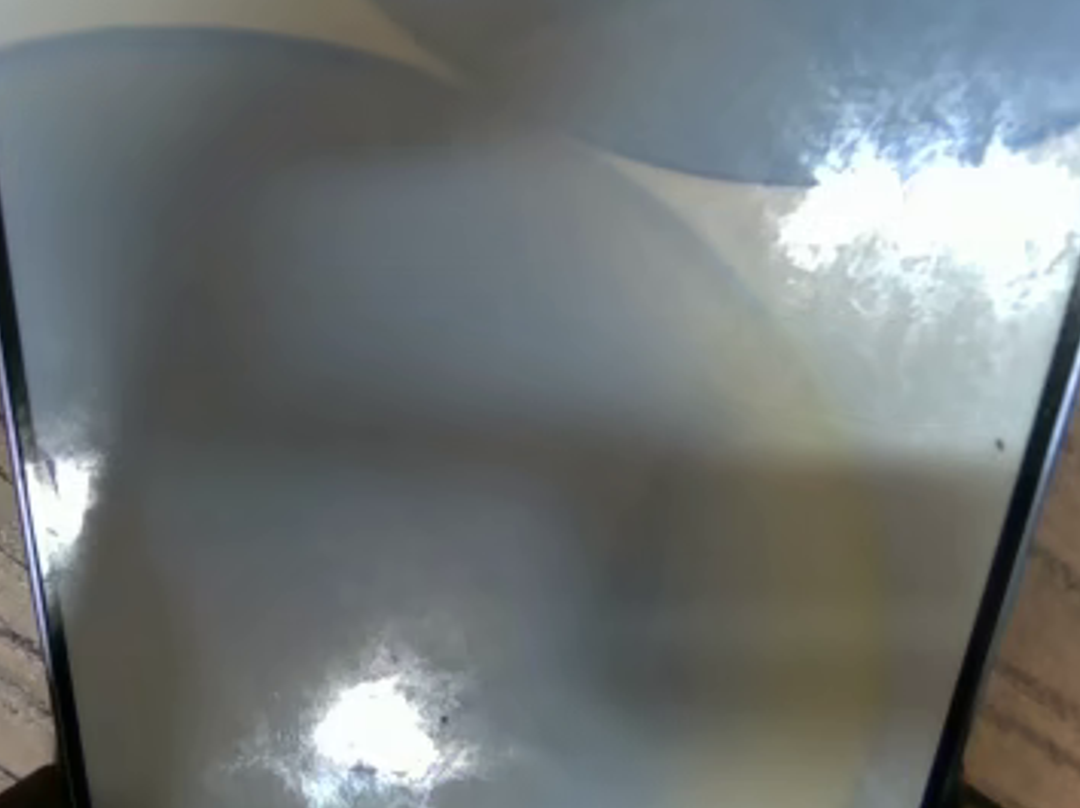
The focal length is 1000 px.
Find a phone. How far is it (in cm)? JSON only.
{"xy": [550, 245], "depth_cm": 6.9}
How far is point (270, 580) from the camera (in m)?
0.080
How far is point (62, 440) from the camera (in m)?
0.077
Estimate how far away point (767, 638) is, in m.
0.080
